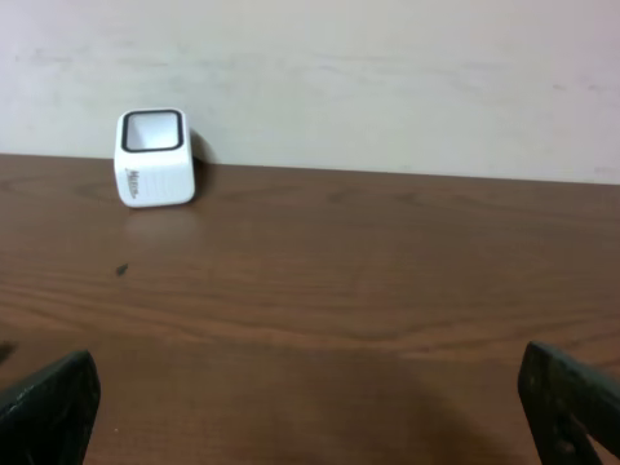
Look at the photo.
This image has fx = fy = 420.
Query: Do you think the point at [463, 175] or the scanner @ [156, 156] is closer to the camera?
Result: The scanner @ [156, 156]
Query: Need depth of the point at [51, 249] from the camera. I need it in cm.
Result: About 41.4 centimetres
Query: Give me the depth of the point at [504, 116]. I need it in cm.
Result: About 54.0 centimetres
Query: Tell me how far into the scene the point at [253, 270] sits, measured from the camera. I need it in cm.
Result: About 39.6 centimetres
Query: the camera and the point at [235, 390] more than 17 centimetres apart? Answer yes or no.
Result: Yes
